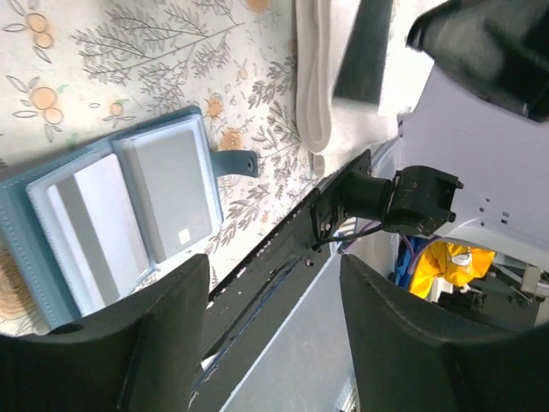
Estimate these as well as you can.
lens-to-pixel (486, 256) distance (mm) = 916
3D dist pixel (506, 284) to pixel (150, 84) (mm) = 1475
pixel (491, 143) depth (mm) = 694
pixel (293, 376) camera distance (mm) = 518
